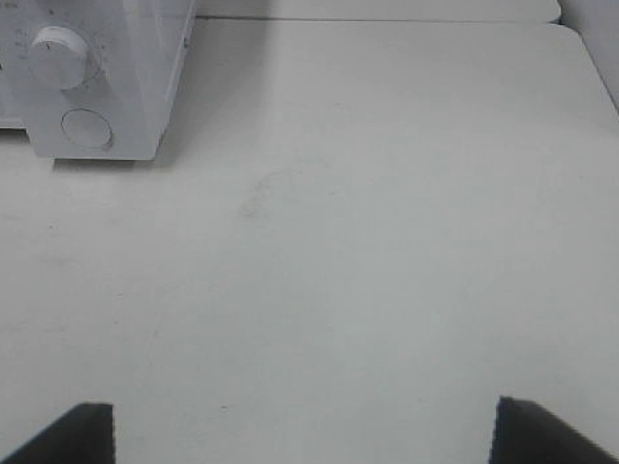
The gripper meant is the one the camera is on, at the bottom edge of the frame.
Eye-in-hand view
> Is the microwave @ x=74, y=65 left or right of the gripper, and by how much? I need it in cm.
14.1 cm to the left
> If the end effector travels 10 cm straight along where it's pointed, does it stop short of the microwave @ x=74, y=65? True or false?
True
